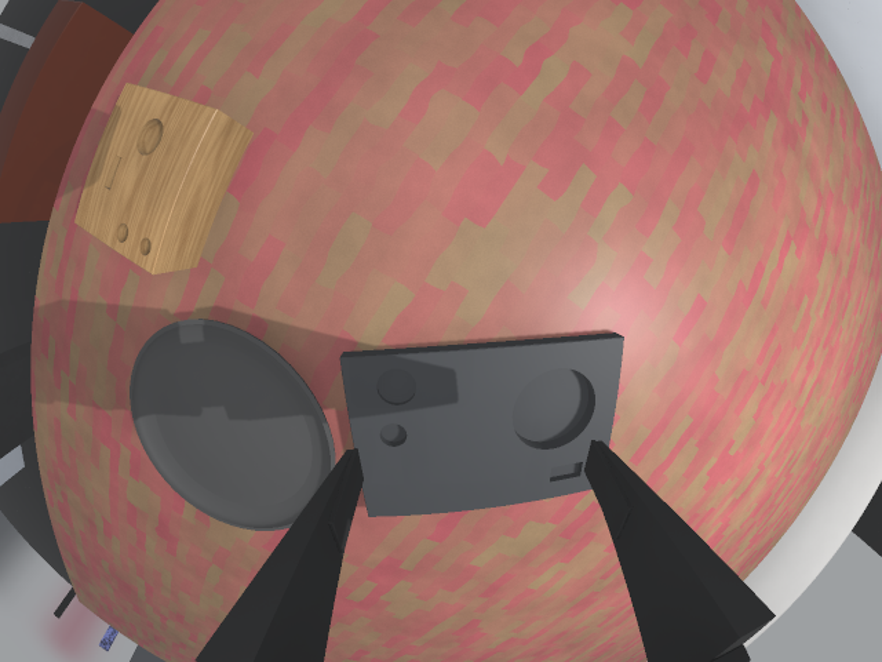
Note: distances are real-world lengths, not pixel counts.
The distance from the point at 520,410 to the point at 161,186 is 22.4 cm.
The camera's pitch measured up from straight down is 15°.
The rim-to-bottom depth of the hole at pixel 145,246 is 0.7 cm.
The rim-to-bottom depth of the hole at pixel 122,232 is 0.8 cm.
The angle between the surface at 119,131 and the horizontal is 0°.
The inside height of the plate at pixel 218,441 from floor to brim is 0.9 cm.
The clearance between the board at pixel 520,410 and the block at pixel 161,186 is 10.1 cm.
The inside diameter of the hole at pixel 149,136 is 1.9 cm.
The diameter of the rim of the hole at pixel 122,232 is 1.0 cm.
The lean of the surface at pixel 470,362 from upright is 90°.
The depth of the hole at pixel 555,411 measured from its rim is 0.9 cm.
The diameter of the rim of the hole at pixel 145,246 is 0.9 cm.
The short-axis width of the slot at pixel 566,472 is 1.2 cm.
